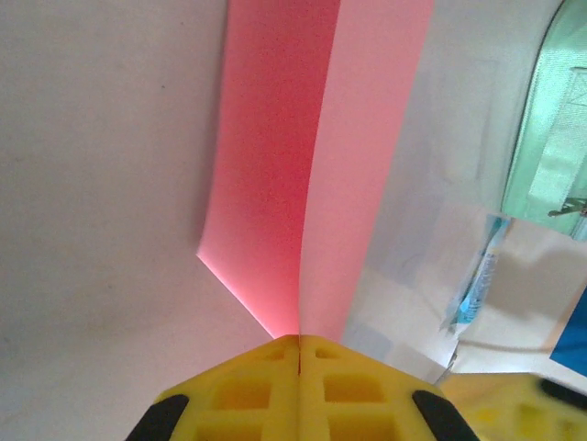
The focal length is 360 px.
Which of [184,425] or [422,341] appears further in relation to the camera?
[422,341]

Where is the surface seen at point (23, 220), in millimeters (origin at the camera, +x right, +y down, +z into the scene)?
(-50, 0, 66)

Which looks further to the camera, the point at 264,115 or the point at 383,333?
the point at 383,333

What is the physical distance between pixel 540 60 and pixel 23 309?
15.51 inches

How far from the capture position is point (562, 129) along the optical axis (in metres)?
0.329

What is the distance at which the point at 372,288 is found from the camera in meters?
0.215

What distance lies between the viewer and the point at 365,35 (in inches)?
4.75

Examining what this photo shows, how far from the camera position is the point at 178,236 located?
0.093 meters

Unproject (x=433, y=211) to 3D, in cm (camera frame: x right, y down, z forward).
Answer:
(9.7, -0.6, 25.0)

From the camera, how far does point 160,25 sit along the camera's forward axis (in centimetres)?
7.1

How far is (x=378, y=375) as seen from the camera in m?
0.069

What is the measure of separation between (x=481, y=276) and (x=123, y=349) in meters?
0.489

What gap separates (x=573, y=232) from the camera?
40.2 centimetres

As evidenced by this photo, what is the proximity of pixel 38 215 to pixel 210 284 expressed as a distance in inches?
2.04

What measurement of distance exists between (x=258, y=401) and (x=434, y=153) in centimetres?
18.2

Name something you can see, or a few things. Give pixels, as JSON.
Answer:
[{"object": "paper", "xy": [303, 165]}]

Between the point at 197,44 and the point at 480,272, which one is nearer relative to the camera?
the point at 197,44

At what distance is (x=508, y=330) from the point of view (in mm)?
626
